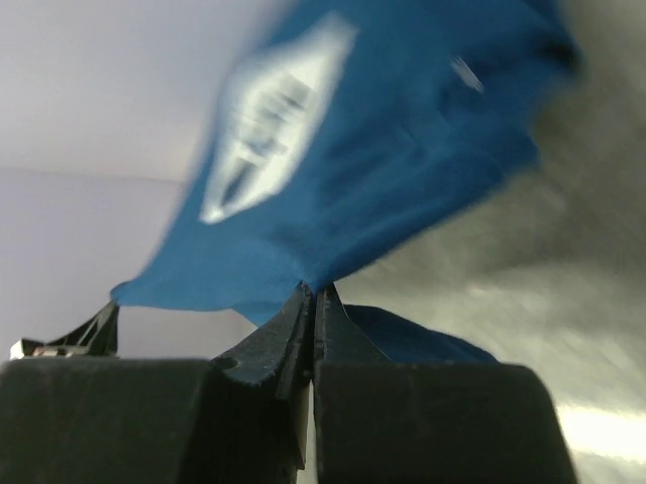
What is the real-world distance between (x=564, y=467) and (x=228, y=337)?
0.984 metres

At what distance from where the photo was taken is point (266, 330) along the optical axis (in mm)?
97

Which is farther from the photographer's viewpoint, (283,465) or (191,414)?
(283,465)

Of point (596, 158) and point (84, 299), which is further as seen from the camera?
point (84, 299)

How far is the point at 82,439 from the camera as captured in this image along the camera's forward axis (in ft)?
0.098

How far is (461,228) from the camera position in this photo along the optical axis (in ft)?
1.509

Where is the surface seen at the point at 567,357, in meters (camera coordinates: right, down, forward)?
(0.215, 0.107, 0.357)

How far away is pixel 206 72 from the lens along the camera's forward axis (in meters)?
0.556

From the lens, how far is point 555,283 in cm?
36.8

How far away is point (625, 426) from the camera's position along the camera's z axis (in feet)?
1.045

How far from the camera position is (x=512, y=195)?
408 mm

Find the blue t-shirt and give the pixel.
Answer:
(404, 152)

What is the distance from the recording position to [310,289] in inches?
5.26

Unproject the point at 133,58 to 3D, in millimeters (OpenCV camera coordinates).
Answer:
(-260, -238, 517)

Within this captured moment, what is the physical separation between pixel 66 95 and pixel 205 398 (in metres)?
0.708

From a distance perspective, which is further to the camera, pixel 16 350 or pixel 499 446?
pixel 16 350

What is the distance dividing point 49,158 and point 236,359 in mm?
903

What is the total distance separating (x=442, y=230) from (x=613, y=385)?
0.228 metres
